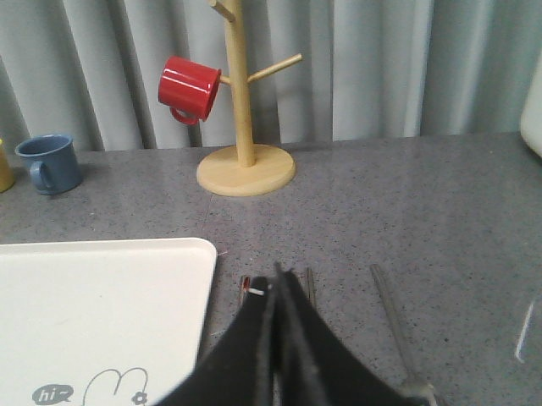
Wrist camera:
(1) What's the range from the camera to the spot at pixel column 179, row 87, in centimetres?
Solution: 54.1 cm
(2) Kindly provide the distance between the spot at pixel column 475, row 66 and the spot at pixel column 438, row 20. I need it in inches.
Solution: 3.6 in
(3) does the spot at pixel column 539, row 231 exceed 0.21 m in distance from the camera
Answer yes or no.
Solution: Yes
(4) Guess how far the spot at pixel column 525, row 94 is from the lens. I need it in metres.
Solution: 0.664 m
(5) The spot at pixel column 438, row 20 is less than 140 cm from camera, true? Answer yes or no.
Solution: Yes
